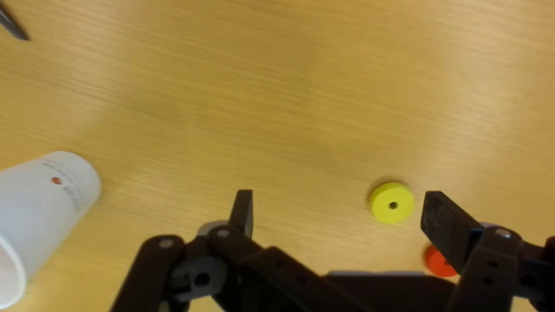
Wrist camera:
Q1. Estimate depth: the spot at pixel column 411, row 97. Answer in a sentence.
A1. In camera coordinates, the spot at pixel column 411, row 97 has a depth of 0.24 m.

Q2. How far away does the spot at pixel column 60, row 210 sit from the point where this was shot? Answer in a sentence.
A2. The depth at the spot at pixel column 60, row 210 is 0.24 m.

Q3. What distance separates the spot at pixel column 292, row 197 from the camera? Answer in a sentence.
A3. From the lens, the spot at pixel column 292, row 197 is about 0.29 m away.

